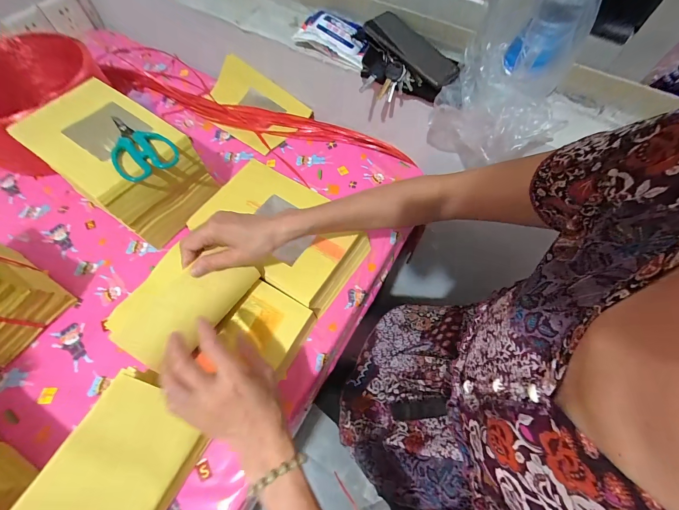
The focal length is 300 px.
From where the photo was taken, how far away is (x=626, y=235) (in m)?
0.213

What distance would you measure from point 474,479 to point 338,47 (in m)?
0.673

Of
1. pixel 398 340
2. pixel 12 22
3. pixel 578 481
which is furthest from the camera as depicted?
pixel 12 22

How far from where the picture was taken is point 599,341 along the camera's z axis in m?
0.182

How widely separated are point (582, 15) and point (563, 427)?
45.6cm

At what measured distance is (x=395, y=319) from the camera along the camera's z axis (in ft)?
2.082

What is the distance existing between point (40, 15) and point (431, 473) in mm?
1273

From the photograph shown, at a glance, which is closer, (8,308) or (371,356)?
(8,308)

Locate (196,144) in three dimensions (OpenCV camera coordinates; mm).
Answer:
(-310, -239, 642)

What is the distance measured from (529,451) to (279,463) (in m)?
0.209

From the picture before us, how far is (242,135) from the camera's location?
64.3cm

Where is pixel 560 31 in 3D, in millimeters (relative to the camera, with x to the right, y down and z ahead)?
(276, -278, 370)

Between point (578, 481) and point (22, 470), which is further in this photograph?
point (22, 470)

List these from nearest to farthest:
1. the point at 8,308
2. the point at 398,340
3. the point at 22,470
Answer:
the point at 22,470
the point at 8,308
the point at 398,340

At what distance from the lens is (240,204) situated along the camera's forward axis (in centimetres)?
47.8

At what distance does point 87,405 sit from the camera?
0.401 metres

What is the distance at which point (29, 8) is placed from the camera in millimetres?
705

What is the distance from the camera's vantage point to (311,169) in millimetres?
609

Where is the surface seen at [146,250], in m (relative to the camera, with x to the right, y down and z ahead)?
(-0.337, -0.007, 0.518)

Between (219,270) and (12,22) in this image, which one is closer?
(219,270)

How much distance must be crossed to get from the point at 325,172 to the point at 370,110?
154 mm

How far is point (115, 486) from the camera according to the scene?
0.303 metres

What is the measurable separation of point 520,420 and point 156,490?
0.371 m
